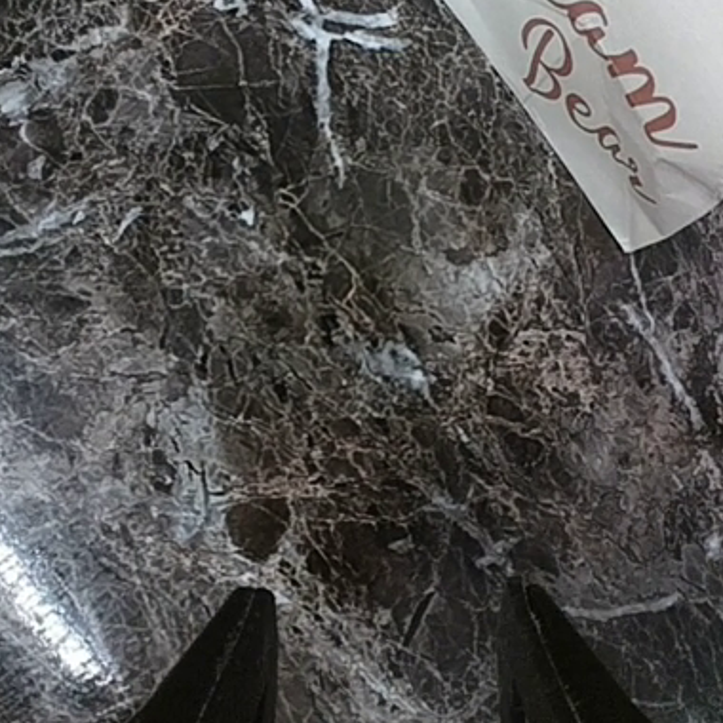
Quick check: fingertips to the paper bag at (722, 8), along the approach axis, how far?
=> 5.2 cm from the fingertips.
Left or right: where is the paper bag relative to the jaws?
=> Pretty sure it's right.
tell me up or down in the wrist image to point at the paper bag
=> Go up to aim at the paper bag.
